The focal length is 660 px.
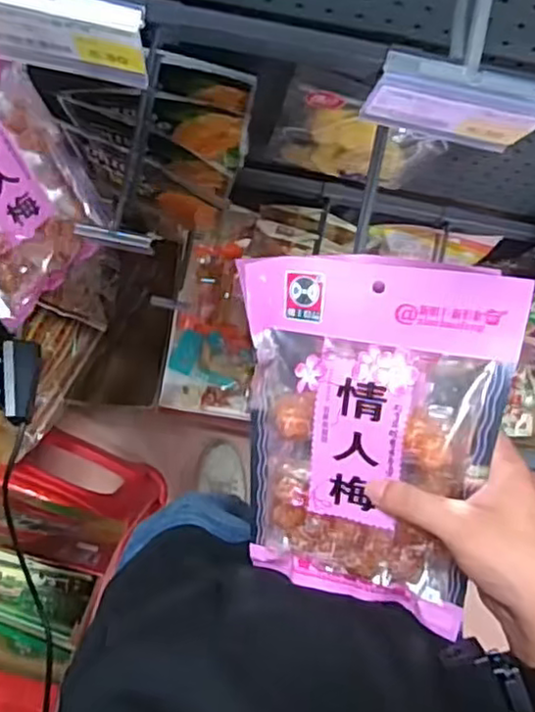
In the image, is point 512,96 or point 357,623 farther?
point 357,623

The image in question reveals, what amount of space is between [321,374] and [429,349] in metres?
0.070

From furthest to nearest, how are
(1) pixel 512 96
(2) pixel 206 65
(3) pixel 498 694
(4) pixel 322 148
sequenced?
1. (4) pixel 322 148
2. (2) pixel 206 65
3. (3) pixel 498 694
4. (1) pixel 512 96

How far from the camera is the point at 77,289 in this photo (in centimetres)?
99.3

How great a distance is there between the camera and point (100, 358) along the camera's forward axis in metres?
1.260

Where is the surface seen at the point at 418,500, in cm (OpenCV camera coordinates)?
(9.5, 9.3, 42.5)

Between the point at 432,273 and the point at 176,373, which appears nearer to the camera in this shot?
the point at 432,273

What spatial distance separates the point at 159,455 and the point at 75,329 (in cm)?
41.4

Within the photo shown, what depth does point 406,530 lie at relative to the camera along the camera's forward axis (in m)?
0.449

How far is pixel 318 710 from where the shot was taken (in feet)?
1.142

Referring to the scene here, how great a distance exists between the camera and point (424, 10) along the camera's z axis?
56.0 centimetres

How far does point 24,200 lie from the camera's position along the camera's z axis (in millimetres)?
654

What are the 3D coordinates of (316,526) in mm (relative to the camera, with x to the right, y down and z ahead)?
(36, 127, 485)

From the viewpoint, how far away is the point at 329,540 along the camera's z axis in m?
0.481

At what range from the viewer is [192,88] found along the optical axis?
2.140 feet

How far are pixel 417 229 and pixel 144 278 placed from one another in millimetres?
503

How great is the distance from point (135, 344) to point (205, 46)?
739 mm

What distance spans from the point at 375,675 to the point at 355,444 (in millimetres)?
144

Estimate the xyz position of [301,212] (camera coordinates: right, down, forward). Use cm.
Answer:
(4.4, -19.5, 95.2)

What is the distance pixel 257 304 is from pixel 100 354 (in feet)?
2.842

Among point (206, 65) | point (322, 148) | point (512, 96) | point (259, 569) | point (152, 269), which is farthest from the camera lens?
point (152, 269)

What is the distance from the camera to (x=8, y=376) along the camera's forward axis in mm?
537

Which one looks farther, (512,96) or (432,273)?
(432,273)
